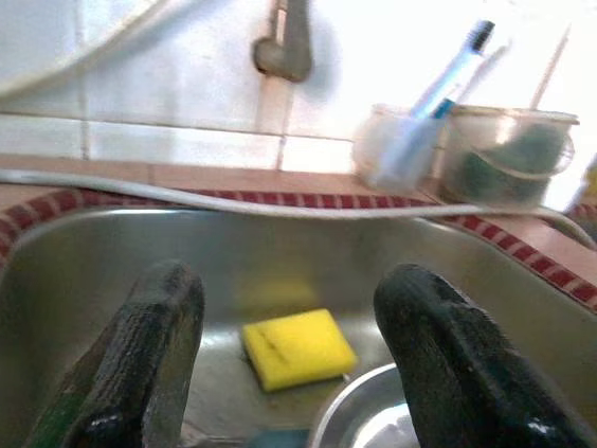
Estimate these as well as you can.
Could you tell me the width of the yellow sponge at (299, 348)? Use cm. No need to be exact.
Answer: 7 centimetres
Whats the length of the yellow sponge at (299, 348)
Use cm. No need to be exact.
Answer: 9 centimetres
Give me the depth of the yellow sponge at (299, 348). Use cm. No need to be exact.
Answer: 40 centimetres
